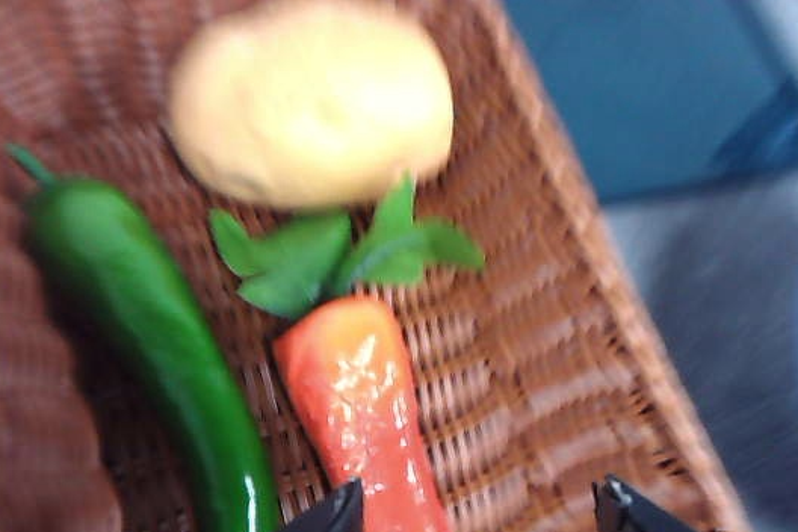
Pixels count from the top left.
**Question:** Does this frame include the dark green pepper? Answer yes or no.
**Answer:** Yes

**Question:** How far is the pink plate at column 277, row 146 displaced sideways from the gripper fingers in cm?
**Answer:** There isn't a pink plate in this view.

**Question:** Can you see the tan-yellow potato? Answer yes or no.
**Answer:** Yes

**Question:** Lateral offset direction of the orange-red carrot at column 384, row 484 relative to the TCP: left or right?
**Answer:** To line up with the orange-red carrot at column 384, row 484, the gripper must shift left.

